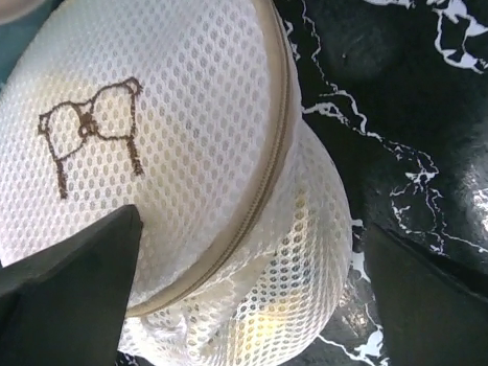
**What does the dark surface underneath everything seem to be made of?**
Black marble or a marble-look material

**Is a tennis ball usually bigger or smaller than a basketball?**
A tennis ball is smaller than a basketball.

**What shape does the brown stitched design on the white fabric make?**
It looks like the outline of a bra or a bow, with two loops and two hanging ends.

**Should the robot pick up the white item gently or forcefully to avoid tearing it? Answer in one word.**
Gently

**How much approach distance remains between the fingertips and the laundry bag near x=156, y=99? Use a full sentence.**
Measured along the approach axis, the fingertips are short of the laundry bag near x=156, y=99 by 1.5 in.

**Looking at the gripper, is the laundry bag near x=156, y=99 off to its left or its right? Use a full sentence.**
For alignment with the laundry bag near x=156, y=99, the direction of travel is left.

